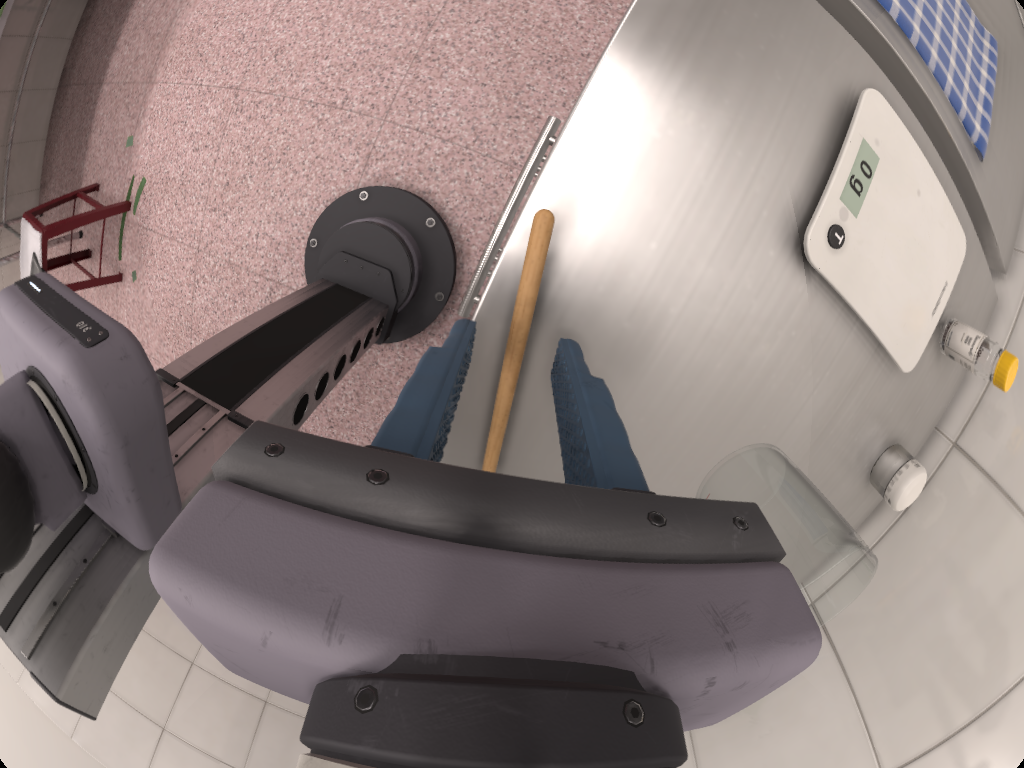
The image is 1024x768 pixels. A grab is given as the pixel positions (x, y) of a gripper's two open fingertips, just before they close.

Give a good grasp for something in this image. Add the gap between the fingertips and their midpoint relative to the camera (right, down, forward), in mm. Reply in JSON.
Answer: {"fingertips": [[488, 348], [538, 357]], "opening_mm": 34, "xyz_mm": [1, -20, 250]}

